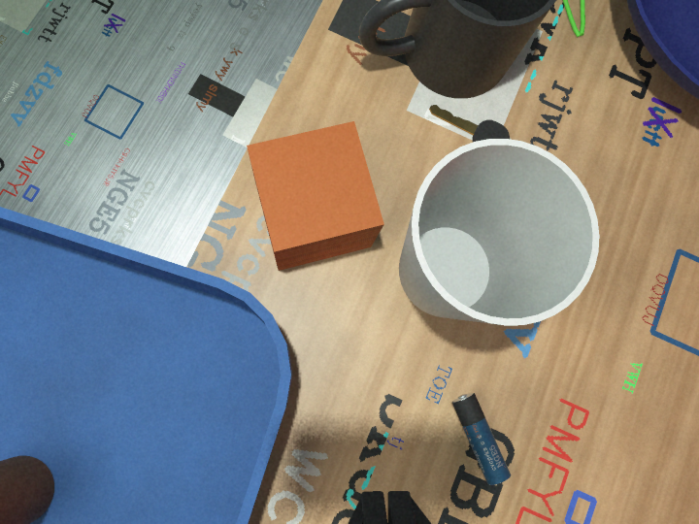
Prompt: Is the gripper currently to the right of the cup at <499, 236>, so that it must move left?
Response: No.

Prompt: To aim at the mug at <456, 40>, where should the TCP go, across and up or down? In cm, please.
Response: 5.2 cm to the right, then 16.4 cm up.

Prompt: How far forward along the gripper's axis does the mug at <456, 40> sit relative to the gripper's fingertips? In cm, please.
Response: About 19.4 cm.

Prompt: Is the separation between the key at <471, 127> and the tool tip below 20 cm?
Response: No.

Prompt: How far must I translate sideways so my jaws align with the cube at <316, 194>? In cm, please.
Response: 2.5 cm to the left.

Prompt: Distance and direction, both horizontal and vertical, from the gripper's aim to pixel <544, 232>? In cm, please.
Response: 9.1 cm to the right, then 6.0 cm up.

Prompt: What vertical correction in the tool frame aligns the tool tip with the cube at <316, 194>? In cm, please.
Response: 7.9 cm up.

